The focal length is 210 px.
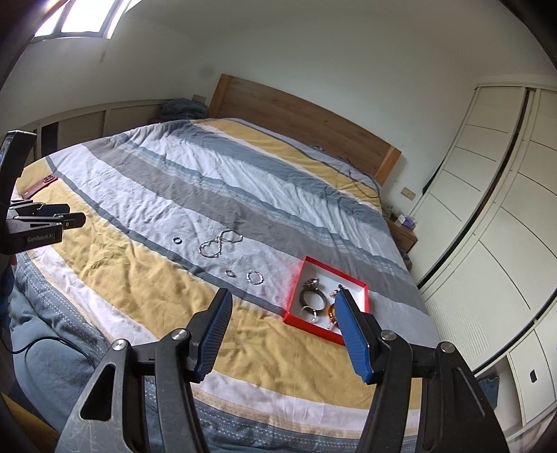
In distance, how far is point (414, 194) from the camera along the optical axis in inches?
75.90

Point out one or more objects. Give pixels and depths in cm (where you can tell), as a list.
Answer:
- red box (296, 319): 42.6 cm
- dark bracelet (313, 296)

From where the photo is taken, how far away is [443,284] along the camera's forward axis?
4.067 feet

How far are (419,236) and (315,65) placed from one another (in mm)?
1859

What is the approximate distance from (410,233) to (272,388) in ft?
6.281

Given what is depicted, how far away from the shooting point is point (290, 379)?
0.334 meters

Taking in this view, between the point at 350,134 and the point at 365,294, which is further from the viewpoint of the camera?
the point at 350,134

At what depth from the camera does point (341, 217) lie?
3.396ft

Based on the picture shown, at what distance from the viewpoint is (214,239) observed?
54.8cm

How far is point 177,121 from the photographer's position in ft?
3.970

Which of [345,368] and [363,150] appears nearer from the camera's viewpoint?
[345,368]

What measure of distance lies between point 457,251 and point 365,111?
1429mm

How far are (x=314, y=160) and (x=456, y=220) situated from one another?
1260mm

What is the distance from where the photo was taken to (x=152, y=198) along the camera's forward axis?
56.3 centimetres

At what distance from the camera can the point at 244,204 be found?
75.0 cm

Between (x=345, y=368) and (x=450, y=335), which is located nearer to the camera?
(x=345, y=368)

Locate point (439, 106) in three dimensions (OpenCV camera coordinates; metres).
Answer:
(1.553, -1.300, 1.398)

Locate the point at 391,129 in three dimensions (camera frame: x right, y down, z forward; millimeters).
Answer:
(1013, -1012, 1652)
